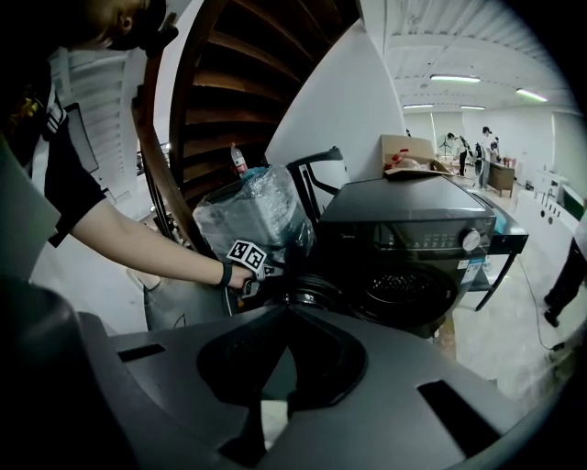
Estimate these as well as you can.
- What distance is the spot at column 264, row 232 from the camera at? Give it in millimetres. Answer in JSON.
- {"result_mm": 711}
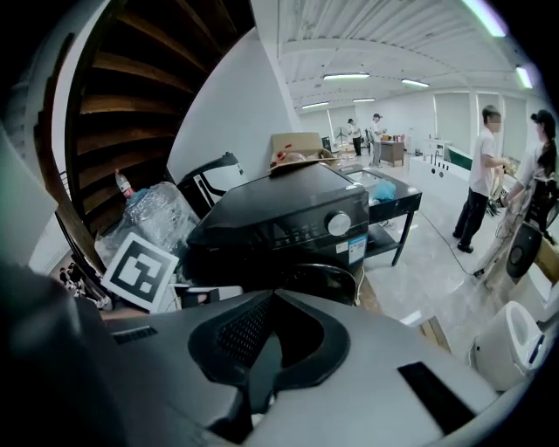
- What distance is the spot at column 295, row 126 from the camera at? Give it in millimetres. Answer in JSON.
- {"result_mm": 1503}
